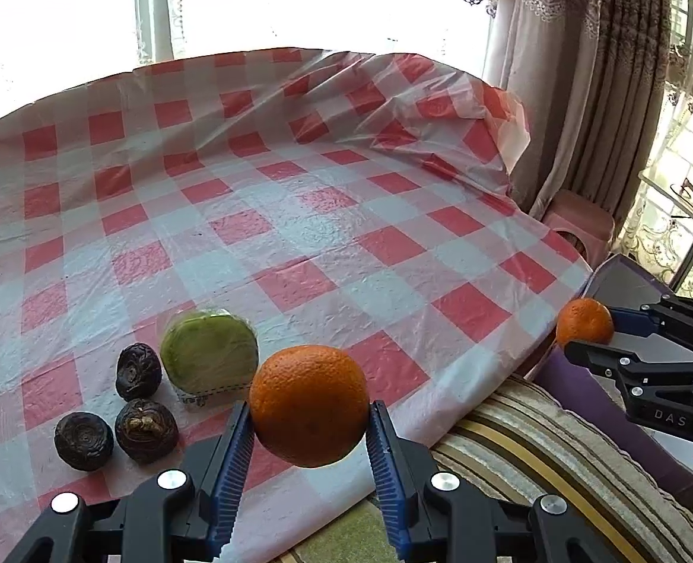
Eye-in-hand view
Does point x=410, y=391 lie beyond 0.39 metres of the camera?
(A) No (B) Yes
(A)

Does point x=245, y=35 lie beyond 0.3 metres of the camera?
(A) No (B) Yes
(B)

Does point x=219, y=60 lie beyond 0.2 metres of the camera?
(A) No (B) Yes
(B)

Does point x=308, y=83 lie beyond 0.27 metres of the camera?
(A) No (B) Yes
(B)

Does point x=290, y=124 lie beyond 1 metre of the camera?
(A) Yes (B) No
(B)

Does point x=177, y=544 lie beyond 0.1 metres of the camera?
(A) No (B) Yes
(A)

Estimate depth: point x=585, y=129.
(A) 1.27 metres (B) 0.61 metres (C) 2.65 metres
(A)

